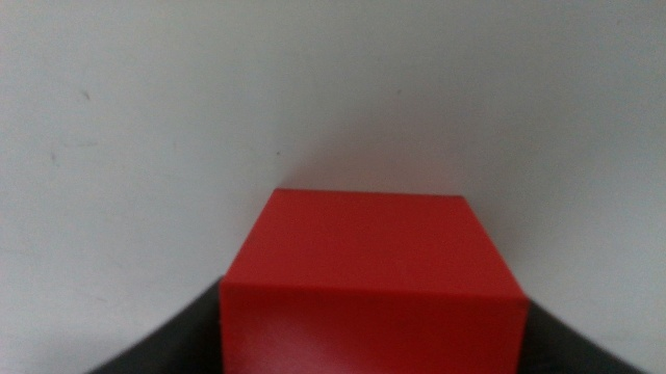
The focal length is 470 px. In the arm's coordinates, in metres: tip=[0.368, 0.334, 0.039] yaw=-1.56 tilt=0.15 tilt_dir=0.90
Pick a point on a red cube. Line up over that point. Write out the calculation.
Red cube: at (370, 289)
Spot straight below the gripper: (364, 279)
Error right in the picture ≈ 0.003 m
Error up in the picture ≈ 0.022 m (as if seen from straight overhead; perspective puts the point's pixel below the landing spot)
Picture right, in the arm's axes = (cos(yaw), sin(yaw)) = (cos(-1.56), sin(-1.56)) = (0.011, -1.000)
Picture up, in the arm's axes = (-sin(yaw), cos(yaw)) = (1.000, 0.011)
Move = error right × picture right + error up × picture up = 0.003 × (0.011, -1.000) + 0.022 × (1.000, 0.011) = (0.022, -0.003) m
New position = tip + move = (0.368, 0.334) + (0.022, -0.003) = (0.390, 0.331) m
Length of the move = √(0.022² + (-0.003)²) = 0.022 m
Lined up already (within 0.02 m)? 0.022 ≥ 0.02, so no
